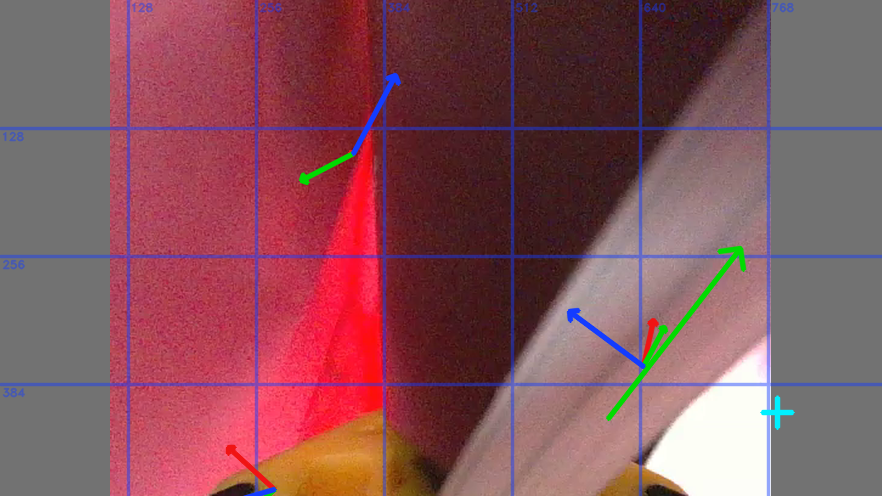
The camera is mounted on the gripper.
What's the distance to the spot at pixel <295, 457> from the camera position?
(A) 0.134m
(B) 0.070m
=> (B) 0.070m
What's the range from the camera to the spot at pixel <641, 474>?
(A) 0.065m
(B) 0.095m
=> (A) 0.065m
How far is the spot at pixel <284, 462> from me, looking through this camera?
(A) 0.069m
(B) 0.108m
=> (A) 0.069m
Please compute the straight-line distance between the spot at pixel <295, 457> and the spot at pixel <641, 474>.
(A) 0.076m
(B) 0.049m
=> (B) 0.049m
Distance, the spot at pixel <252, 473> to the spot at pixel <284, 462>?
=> 0.004m
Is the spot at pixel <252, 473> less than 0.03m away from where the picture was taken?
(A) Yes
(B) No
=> (B) No
